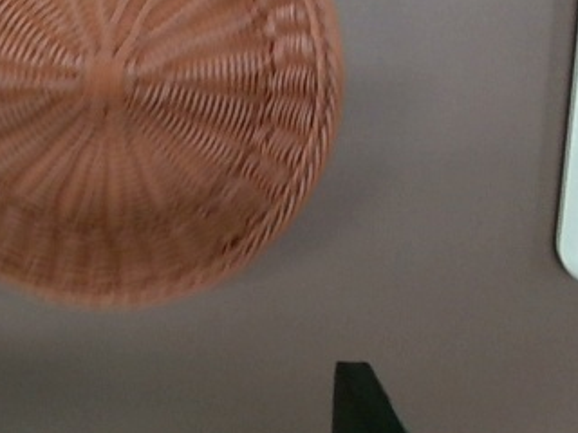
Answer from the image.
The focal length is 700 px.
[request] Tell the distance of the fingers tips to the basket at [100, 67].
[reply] 32 centimeters.
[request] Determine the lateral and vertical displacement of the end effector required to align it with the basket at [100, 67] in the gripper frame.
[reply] 4 centimeters left; 5 centimeters up.
